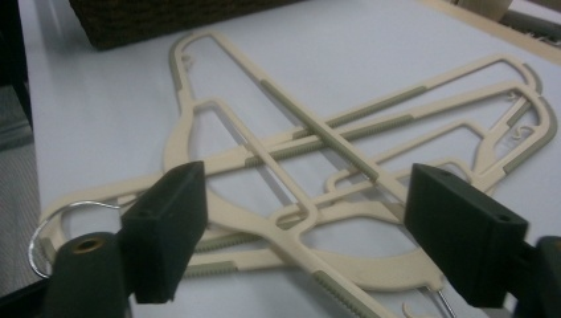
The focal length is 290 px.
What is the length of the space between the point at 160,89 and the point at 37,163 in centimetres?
11.5

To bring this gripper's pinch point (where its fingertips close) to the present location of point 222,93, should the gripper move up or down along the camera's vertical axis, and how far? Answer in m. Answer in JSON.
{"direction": "up", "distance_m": 0.069}

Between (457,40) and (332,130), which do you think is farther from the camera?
(457,40)

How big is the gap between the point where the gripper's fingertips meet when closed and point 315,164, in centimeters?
10.9

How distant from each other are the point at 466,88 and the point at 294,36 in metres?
0.197

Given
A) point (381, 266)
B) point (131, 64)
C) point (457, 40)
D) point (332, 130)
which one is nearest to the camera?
point (381, 266)

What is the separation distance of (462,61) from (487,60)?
27mm

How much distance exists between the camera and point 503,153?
0.232 metres

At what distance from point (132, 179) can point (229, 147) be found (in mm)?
74

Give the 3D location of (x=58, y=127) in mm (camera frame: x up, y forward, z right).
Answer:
(26, 240, -186)

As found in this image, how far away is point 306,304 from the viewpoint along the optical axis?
0.157 meters

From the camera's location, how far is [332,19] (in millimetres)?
386

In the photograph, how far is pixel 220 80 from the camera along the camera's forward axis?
288 mm

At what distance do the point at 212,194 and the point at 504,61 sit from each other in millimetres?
353

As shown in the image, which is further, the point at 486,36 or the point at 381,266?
the point at 486,36

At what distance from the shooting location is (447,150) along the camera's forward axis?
0.763ft

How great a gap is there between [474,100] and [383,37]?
137 mm

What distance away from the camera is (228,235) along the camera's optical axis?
0.179 m

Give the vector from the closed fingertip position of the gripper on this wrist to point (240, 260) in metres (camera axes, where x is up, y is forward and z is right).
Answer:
(-0.053, 0.057, -0.032)

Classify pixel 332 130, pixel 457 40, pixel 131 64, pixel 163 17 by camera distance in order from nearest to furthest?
pixel 332 130
pixel 131 64
pixel 163 17
pixel 457 40

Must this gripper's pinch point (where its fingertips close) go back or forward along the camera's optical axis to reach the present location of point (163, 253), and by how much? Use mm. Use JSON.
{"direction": "back", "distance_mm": 44}

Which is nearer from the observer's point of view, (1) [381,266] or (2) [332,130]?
(1) [381,266]

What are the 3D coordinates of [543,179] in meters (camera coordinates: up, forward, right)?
(-0.015, 0.216, 0.199)

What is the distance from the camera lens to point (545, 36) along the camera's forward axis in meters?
1.815

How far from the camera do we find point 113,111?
254 millimetres

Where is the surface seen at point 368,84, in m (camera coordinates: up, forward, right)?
(0.076, 0.290, 0.089)

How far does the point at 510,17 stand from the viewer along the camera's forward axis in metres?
1.870
